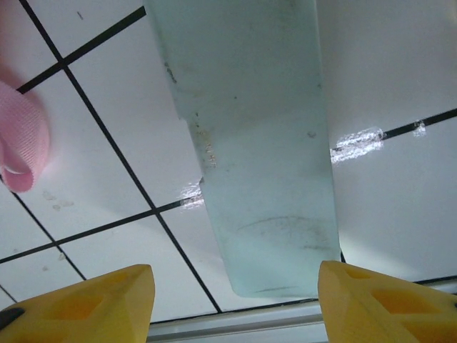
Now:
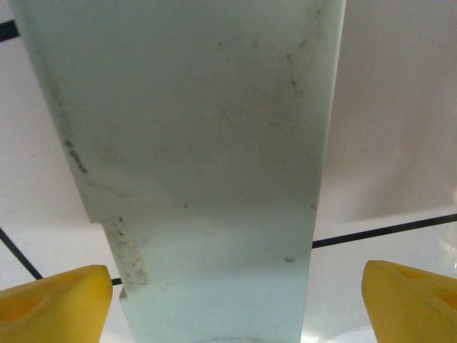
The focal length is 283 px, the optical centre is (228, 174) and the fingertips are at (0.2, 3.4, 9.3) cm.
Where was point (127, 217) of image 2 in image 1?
[200, 112]
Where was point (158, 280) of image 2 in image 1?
[223, 163]
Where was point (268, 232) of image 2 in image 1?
[291, 111]
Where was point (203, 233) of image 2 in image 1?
[248, 117]
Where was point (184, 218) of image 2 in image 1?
[235, 107]
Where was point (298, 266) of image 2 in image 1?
[319, 139]
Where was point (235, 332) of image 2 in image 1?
[283, 211]
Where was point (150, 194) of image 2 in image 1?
[213, 91]
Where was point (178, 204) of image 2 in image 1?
[230, 97]
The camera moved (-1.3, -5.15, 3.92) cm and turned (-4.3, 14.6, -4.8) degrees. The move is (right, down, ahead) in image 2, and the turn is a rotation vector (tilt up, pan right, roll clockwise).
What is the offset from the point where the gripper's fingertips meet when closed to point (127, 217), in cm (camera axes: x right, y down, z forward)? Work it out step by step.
Match in image 1: (200, 112)
Lens distortion: small
With the camera's turn undone = (200, 112) rotated by (4.3, -14.6, 4.8) degrees = (129, 79)
Disparity in y = 79 − 217 = -138 px
Pixels from centre = 79 − 174 = -95 px
Depth = (focal length × move down − pixels from centre × move ahead) / disparity = (283 × (-5.15) − (-95) × 3.92) / (-138) = (-1457.45 − (-372.4)) / (-138) = -1085.05 / (-138) = 7.9 cm
Right of the camera = (x − centre x) × depth / focal length = (127 − 228) × 7.9 / 283 = -2.8 cm
Down from the camera = (y − centre y) × depth / focal length = (217 − 174) × 7.9 / 283 = 1.2 cm
From the fingertips = (right, down, depth) − fingertips = (-2.8, 1.2, 7.9) − (0.2, 3.4, 9.3) = (-3.0, -2.2, -1.4) cm
Is that point where the fingertips would close? no
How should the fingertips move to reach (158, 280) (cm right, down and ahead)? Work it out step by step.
Match in image 1: (223, 163)
Lens distortion: small
With the camera's turn undone = (223, 163) rotated by (4.3, -14.6, 4.8) degrees = (151, 137)
Disparity in y = 137 − 280 = -143 px
Pixels from centre = 137 − 174 = -37 px
Depth = (focal length × move down − pixels from centre × move ahead) / disparity = (283 × (-5.15) − (-37) × 3.92) / (-143) = (-1457.45 − (-145.04)) / (-143) = -1312.41 / (-143) = 9.2 cm
Right of the camera = (x − centre x) × depth / focal length = (158 − 228) × 9.2 / 283 = -2.3 cm
Down from the camera = (y − centre y) × depth / focal length = (280 − 174) × 9.2 / 283 = 3.4 cm
From the fingertips = (right, down, depth) − fingertips = (-2.3, 3.4, 9.2) − (0.2, 3.4, 9.3) = (-2.5, 0.0, -0.1) cm
Is that point where the fingertips would close? maybe
